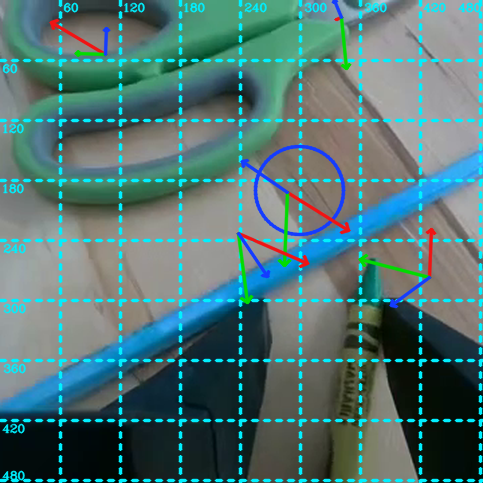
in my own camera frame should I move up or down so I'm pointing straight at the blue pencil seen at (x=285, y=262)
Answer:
Up.
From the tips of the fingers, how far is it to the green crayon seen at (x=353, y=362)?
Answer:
20 mm.
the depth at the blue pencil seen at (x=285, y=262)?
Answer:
94 mm.
